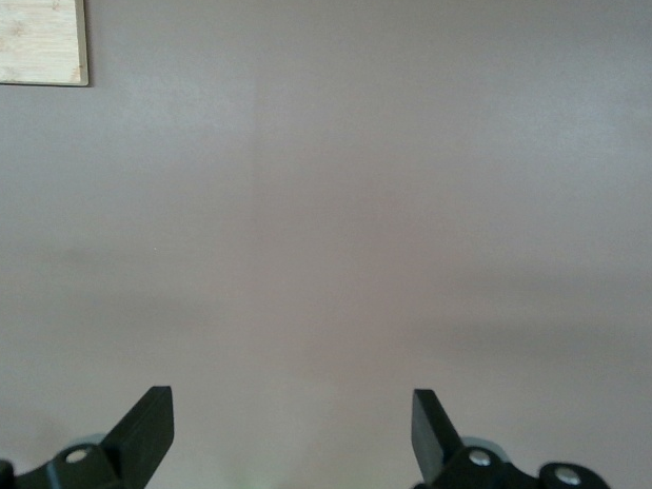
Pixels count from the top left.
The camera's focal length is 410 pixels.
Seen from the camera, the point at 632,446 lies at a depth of 59 centimeters.
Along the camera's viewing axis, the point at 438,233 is 55 centimeters out.
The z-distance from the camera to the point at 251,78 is 53 centimeters.
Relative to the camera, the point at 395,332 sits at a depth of 58 centimeters.
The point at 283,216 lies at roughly 56 centimeters from the camera.
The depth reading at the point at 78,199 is 58 centimeters.
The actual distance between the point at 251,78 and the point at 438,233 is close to 32 centimeters.
